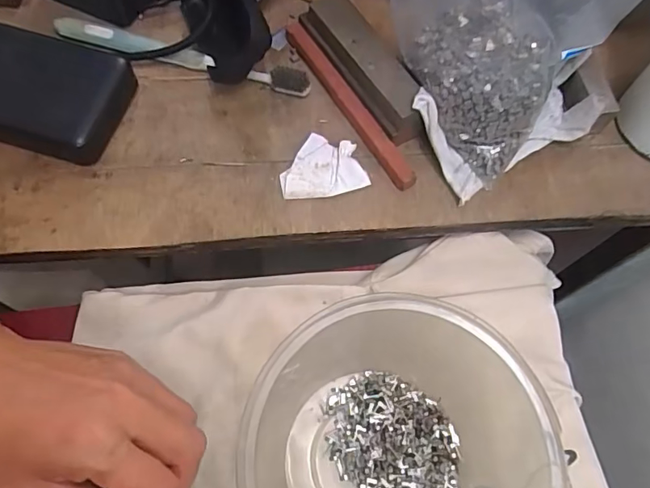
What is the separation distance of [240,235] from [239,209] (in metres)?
0.016

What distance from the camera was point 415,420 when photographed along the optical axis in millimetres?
291

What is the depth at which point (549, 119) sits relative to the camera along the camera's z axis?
335 mm

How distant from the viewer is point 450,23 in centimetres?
33.0

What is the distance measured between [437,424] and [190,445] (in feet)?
0.456

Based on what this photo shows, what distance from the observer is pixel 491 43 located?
33.1cm

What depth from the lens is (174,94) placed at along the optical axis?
34.3 centimetres

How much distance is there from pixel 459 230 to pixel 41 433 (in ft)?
0.815

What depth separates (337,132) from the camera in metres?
0.329

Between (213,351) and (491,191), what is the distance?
0.649 feet

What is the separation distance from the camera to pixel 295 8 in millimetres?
385

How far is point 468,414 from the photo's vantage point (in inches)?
11.55

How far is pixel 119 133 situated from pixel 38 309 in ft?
0.402

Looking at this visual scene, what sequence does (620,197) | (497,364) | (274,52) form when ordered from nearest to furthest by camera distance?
(497,364), (620,197), (274,52)

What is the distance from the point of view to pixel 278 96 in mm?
344

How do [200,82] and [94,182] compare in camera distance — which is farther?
[200,82]

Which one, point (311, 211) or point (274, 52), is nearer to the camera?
point (311, 211)

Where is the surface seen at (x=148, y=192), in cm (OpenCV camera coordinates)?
(-11.0, -3.2, 31.3)

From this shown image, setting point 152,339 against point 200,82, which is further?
point 200,82

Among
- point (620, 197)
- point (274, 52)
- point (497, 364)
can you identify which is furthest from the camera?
point (274, 52)

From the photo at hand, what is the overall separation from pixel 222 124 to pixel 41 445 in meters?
0.214

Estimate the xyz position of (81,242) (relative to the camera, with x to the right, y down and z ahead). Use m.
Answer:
(-0.143, -0.001, 0.295)

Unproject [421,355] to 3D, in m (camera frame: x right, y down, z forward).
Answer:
(0.057, 0.066, 0.299)
